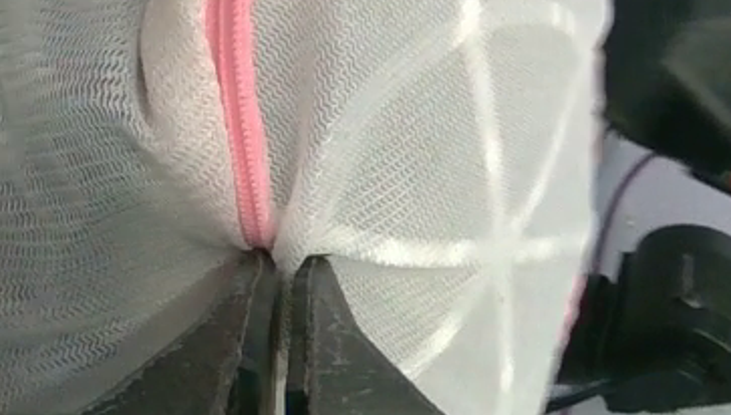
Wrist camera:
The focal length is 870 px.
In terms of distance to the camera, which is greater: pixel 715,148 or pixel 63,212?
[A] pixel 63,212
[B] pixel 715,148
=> B
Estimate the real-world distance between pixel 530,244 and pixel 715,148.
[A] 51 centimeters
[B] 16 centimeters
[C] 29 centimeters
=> B
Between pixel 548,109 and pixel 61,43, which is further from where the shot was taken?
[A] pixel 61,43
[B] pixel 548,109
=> B
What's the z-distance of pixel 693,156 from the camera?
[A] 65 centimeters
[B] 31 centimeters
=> B
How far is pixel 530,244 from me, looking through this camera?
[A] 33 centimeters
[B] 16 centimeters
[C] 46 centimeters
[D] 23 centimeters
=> B
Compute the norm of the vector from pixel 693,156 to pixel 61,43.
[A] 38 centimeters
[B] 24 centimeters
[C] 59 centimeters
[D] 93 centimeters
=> B
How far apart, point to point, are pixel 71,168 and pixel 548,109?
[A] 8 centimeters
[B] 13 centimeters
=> A
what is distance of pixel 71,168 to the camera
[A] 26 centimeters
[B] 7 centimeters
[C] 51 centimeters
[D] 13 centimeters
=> D
